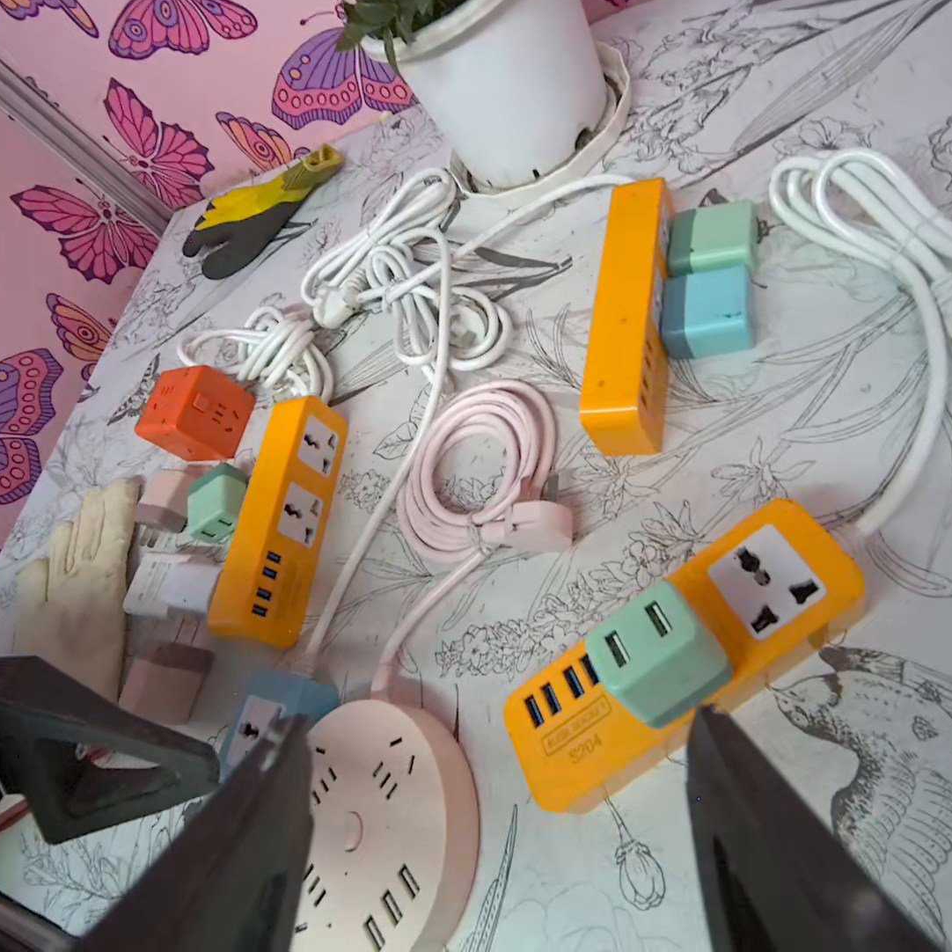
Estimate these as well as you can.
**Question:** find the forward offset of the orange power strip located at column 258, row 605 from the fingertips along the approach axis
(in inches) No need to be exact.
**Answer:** Around 9 inches to go.

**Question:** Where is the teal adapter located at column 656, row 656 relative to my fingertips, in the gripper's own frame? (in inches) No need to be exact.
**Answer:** It's 2 inches right, 3 inches down and 3 inches forward in the gripper's frame.

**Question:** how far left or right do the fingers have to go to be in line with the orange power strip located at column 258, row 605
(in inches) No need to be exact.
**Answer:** Best guess: 6 inches left.

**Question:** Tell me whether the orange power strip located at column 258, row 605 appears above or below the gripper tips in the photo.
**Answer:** The orange power strip located at column 258, row 605 appears above the gripper tips in the photo.

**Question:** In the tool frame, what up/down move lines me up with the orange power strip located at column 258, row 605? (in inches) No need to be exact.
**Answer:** You'd move 7 inches down.

